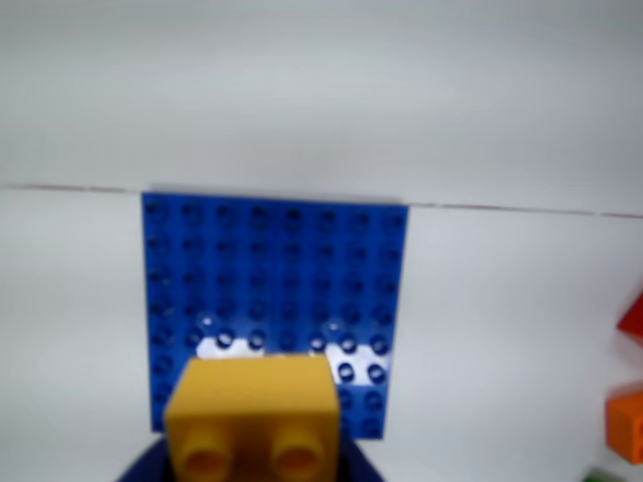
Q: How far off is the surface at (136, 374) from whoever took this picture? Tell me briefly.
A: Somewhere near 372 mm.
Q: More than 700 mm between the camera and the surface at (237, 238)? Yes or no?
A: No
Q: is the blue plate at (276, 271) closer than 600 mm to the camera
Yes or no?
A: Yes
Q: What's the z-distance of the surface at (111, 281) from the camera? Tell me briefly.
A: The depth is 366 mm.
Q: Depth estimate for the surface at (172, 272), please. Tell me briefly.
A: Roughly 359 mm.
Q: Say the depth of the surface at (310, 240). Tell me briefly.
A: 360 mm.
